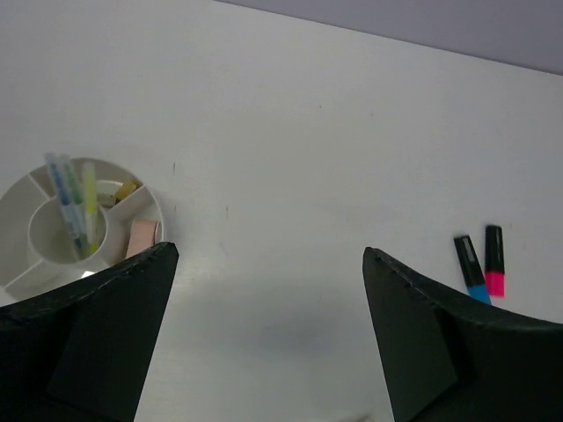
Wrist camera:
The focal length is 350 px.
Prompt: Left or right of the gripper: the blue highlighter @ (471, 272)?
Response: Hmm, right.

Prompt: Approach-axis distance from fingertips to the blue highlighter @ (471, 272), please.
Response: Looks like 16.4cm.

